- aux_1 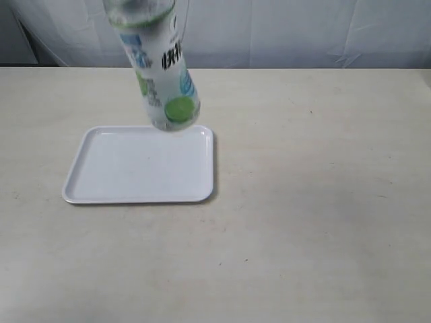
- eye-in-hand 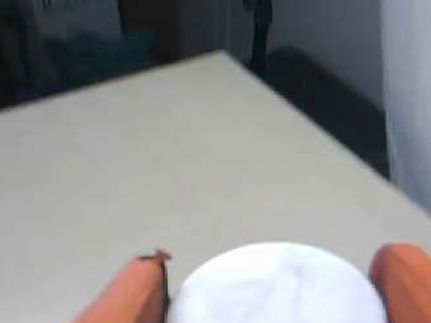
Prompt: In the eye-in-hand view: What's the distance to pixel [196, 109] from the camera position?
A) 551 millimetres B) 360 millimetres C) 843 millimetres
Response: C

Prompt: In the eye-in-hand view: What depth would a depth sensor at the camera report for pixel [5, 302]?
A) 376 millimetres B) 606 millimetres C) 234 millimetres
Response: B

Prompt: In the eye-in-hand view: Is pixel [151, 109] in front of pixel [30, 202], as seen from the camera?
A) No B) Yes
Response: A

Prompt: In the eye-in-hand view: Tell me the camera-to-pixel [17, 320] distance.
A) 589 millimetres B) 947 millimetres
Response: A

